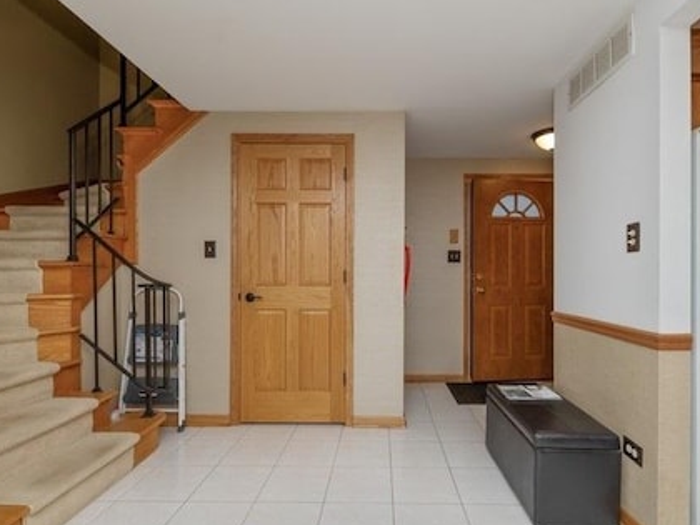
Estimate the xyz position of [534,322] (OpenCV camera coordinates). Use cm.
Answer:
(197, 64, 501)

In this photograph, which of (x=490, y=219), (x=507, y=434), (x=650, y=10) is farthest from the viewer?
(x=490, y=219)

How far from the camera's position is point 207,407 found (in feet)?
12.2

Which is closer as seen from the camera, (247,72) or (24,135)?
(247,72)

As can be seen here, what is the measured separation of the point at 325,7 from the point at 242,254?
1992mm

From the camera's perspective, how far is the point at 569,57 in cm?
269

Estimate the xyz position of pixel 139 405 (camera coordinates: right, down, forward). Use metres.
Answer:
(-1.52, 1.04, 3.57)

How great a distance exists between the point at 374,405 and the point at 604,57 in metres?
2.72

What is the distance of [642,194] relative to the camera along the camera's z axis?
6.68 ft

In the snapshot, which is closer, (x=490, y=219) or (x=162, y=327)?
(x=162, y=327)

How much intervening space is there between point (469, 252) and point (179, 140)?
3002mm

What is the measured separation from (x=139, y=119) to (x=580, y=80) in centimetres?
419

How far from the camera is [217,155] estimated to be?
12.4ft

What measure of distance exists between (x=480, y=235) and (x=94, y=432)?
3834 millimetres

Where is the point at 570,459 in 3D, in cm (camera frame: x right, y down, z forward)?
(104, 92, 218)

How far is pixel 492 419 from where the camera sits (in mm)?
2976

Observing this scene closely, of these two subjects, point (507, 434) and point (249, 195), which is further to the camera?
point (249, 195)

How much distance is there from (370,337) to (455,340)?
1.74m

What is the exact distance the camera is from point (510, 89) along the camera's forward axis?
319cm

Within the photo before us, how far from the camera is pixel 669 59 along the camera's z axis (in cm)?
191

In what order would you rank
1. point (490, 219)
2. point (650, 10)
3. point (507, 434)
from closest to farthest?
point (650, 10), point (507, 434), point (490, 219)

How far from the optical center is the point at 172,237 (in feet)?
12.4

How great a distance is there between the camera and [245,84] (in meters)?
3.21
